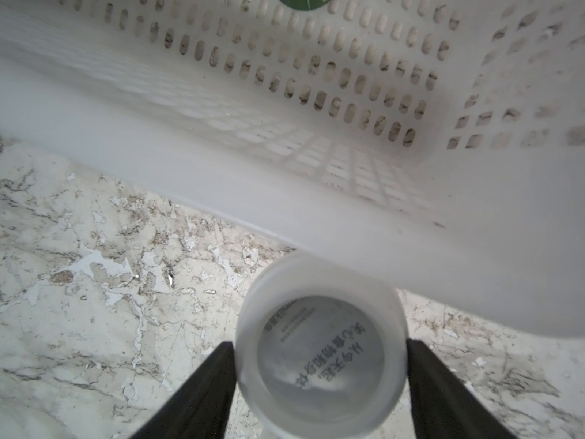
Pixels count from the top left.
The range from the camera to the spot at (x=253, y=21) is 145 mm.
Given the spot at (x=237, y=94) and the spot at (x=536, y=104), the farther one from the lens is the spot at (x=237, y=94).
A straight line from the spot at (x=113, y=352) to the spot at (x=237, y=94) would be 196 mm long.
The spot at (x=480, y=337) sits 157 mm from the camera.
